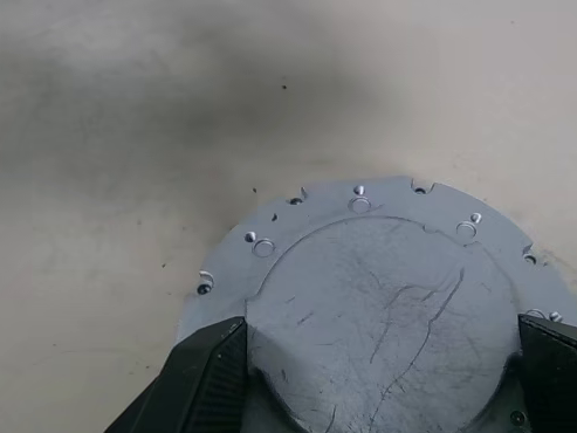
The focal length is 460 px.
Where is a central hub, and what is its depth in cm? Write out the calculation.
Position in the image: (383, 321)
Endpoints: (282, 255), (483, 406)
Size in pixels = √((483 - 282)² + (406 - 255)²) = 251 px
Actual size ≈ 5.3 cm
Distance = focal length × actual size / size in pixels = 460 × 5.3 / 251 = 9.7 cm
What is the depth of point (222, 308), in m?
0.104
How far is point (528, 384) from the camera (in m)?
0.091
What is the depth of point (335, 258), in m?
0.104
